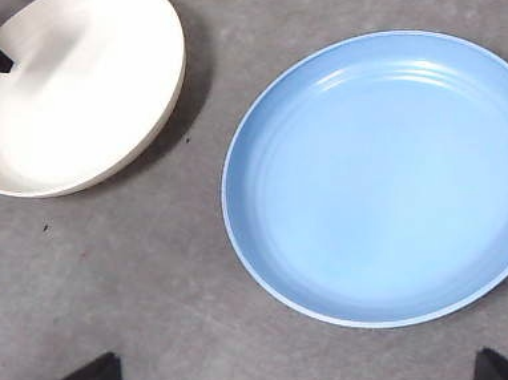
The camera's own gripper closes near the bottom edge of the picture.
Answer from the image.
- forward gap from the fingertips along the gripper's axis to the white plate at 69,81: 39 cm
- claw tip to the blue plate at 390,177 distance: 27 cm
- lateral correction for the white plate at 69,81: left
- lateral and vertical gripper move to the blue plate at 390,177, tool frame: right by 6 cm and down by 4 cm
